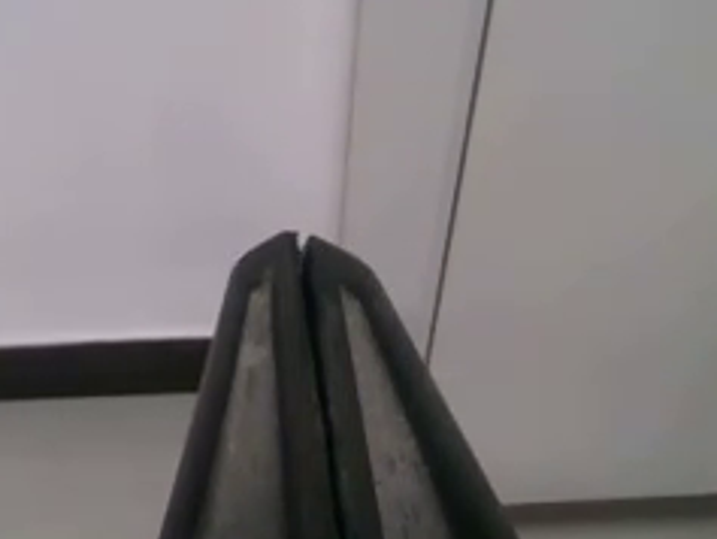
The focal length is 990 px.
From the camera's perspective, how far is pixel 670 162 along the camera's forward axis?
0.570m

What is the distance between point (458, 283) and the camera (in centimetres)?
59.5

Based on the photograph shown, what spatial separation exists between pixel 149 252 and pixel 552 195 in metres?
0.414

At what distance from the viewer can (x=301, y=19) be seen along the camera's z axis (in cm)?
76.3

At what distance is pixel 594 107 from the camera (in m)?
0.538

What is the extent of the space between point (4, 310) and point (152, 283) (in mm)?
137

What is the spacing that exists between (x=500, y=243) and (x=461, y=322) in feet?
0.196

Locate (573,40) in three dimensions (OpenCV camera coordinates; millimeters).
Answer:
(101, -111, 511)

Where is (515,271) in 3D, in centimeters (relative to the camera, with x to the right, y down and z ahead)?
(8.8, 0.1, 59.8)

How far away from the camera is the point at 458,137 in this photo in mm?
536

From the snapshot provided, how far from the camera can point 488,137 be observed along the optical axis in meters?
0.536

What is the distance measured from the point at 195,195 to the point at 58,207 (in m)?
0.115

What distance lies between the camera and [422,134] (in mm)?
535

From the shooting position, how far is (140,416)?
0.936 m

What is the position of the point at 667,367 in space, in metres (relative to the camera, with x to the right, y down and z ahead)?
(0.196, 0.064, 0.680)

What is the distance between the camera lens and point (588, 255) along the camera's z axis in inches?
23.74

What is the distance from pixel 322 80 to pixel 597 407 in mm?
321
